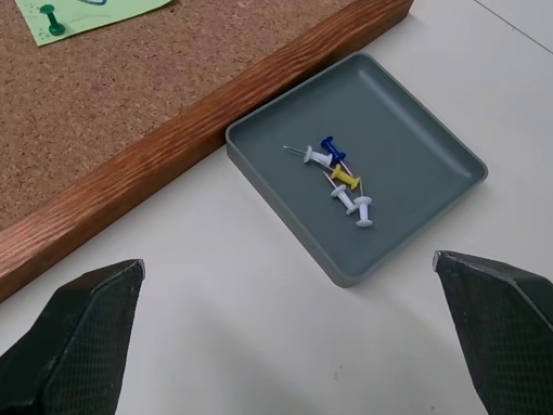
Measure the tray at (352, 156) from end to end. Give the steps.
Actual span ≈ 9.0 cm
Endpoints: (294, 87), (416, 231)
Span in the image = √((416 - 294)² + (231 - 87)²) = 189 px
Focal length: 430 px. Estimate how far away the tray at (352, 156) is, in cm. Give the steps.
Distance from the camera = focal length × actual span / span in the image = 430 × 9.0 / 189 = 20.5 cm
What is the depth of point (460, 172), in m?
0.208
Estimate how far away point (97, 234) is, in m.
0.185
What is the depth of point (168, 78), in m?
0.207
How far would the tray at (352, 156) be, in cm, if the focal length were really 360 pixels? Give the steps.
Distance from the camera = focal length × actual span / span in the image = 360 × 9.0 / 189 = 17.1 cm
